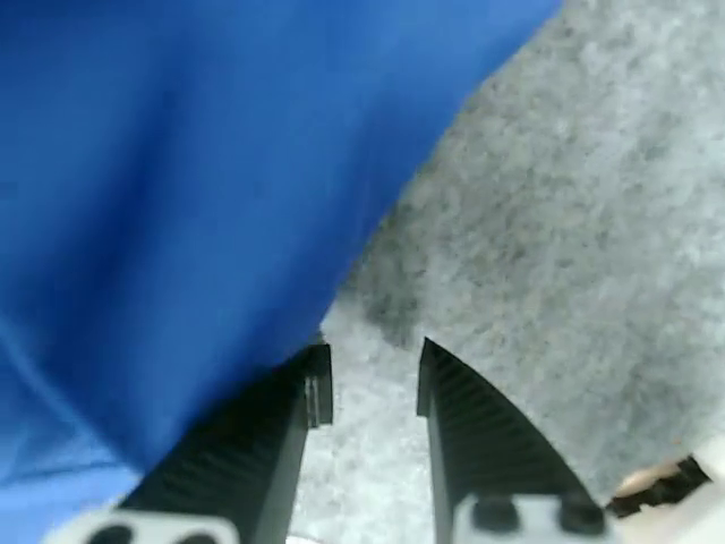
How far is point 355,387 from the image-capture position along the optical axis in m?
0.13

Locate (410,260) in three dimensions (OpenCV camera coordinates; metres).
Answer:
(0.011, -0.003, 0.115)

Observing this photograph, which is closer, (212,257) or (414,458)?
(212,257)

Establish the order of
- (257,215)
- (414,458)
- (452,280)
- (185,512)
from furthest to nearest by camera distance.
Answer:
(414,458) → (452,280) → (257,215) → (185,512)

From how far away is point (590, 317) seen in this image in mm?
139

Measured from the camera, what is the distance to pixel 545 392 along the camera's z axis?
0.494 ft

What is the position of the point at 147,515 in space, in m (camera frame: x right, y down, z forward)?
(-0.032, 0.037, 0.077)

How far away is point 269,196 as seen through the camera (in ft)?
0.32

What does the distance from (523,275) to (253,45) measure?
8.0cm

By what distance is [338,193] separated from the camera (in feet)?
0.33

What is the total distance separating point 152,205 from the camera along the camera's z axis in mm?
96

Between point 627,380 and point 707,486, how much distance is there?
2.32 inches

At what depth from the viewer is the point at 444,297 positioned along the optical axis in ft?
0.40

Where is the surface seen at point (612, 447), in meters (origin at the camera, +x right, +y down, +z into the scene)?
(0.082, 0.057, 0.168)

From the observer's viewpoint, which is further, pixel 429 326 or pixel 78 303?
pixel 429 326

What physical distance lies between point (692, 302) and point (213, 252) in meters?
0.13

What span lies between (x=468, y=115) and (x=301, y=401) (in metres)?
0.07

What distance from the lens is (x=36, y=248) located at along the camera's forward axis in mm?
94

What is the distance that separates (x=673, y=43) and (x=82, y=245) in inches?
4.80

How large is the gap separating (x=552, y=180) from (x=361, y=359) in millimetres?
61

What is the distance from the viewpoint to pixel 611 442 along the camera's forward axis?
16.7 cm

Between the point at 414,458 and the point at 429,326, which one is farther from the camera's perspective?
the point at 414,458

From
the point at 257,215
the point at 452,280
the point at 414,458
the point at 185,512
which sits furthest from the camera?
the point at 414,458
